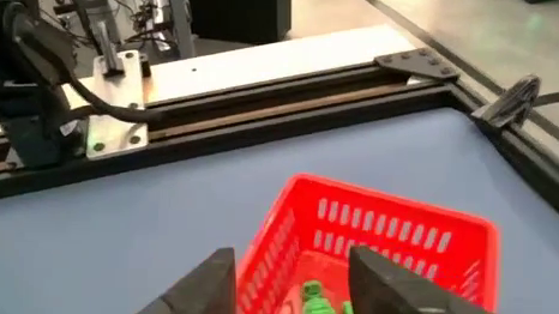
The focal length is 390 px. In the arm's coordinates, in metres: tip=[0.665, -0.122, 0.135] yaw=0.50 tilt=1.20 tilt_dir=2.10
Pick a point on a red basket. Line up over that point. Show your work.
Red basket: pixel (416, 235)
Where the gripper would land: below the picture
Gap right in the picture ≈ 0.078 m
Gap up in the picture ≈ 0.085 m
Picture right, in the arm's axes = (cos(yaw), sin(yaw)) = (cos(0.50), sin(0.50)) = (0.878, 0.479)
Picture up, in the arm's axes = (-sin(yaw), cos(yaw)) = (-0.479, 0.878)
Move = gap right · picture right + gap up · picture up = 0.078 · (0.878, 0.479) + 0.085 · (-0.479, 0.878) = (0.028, 0.112) m
Target = tip + move = (0.665, -0.122) + (0.028, 0.112) = (0.693, -0.010) m
Length of the move = √(0.028² + 0.112²) = 0.115 m
Lined up before moving (within 0.02 m)? 0.115 ≥ 0.02, so no
